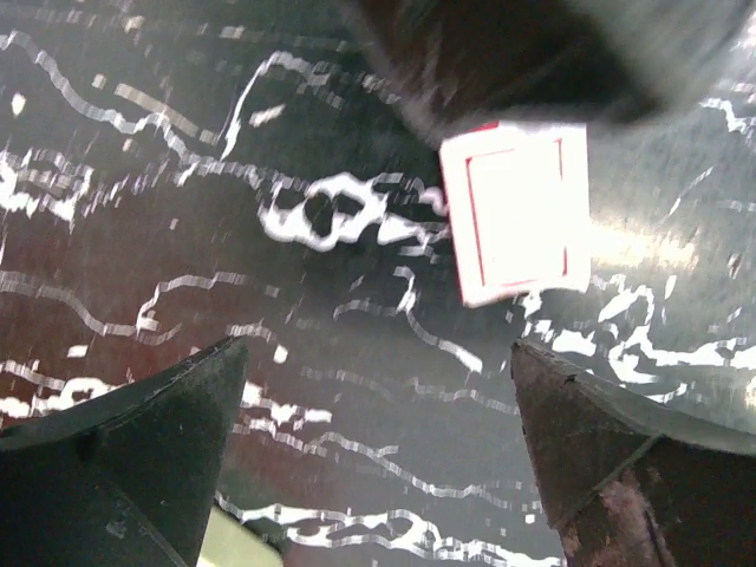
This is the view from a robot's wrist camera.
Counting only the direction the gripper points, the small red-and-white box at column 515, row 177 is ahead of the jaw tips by 0.035 m.
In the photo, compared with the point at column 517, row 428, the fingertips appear higher.
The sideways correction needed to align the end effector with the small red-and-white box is 0.043 m to the right.
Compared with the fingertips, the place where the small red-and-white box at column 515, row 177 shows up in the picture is higher.
